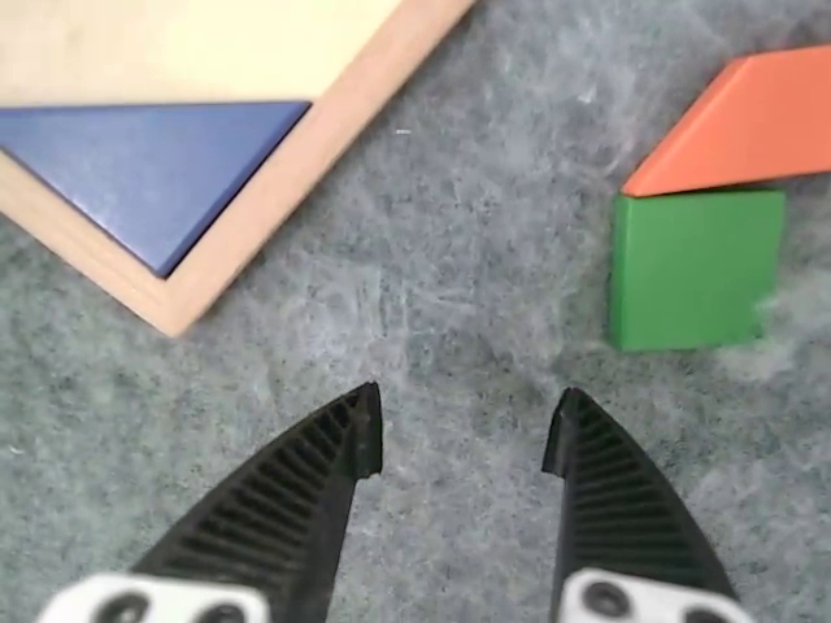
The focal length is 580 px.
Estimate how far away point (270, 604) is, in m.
0.07
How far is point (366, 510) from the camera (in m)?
0.15
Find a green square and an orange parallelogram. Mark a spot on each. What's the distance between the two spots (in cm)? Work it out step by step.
Green square: pixel (696, 253), depth ≈ 12.9 cm
Orange parallelogram: pixel (757, 126), depth ≈ 12.2 cm
Offset in the image plane ≈ 2.7 cm
Depth offset = 12.9 − 12.2 = 0.7 cm
Total distance = √(offset in the image plane² + depth offset²) = √(2.7² + 0.7²) = 2.8 cm
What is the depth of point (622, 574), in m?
0.08
